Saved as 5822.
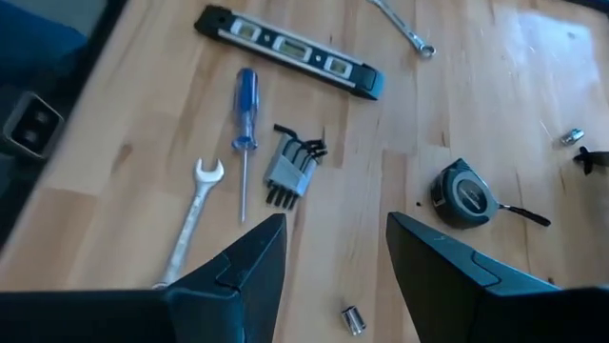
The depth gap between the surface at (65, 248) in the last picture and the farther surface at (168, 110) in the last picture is 0.062 meters.
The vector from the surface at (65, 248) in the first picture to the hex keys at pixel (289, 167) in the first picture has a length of 0.204 meters.
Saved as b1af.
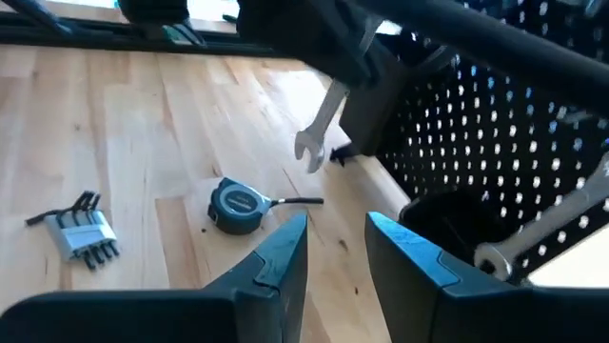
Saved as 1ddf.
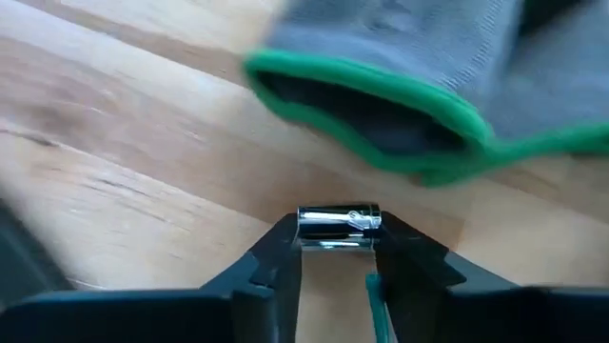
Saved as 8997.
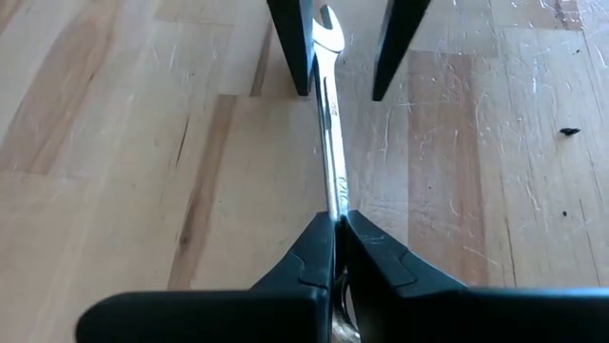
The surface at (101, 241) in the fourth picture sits 0.097 meters from the camera.
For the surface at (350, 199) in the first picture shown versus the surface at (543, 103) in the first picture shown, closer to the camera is the surface at (350, 199) in the first picture shown.
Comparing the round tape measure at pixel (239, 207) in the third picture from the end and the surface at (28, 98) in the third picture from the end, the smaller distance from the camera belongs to the round tape measure at pixel (239, 207) in the third picture from the end.
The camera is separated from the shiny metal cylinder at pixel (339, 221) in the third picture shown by 0.097 meters.
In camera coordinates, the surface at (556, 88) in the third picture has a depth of 0.098 meters.
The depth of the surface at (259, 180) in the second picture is 0.427 meters.
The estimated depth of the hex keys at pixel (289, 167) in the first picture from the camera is 0.306 meters.
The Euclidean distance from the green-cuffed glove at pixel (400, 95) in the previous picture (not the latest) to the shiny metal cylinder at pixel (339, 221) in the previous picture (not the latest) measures 0.042 meters.
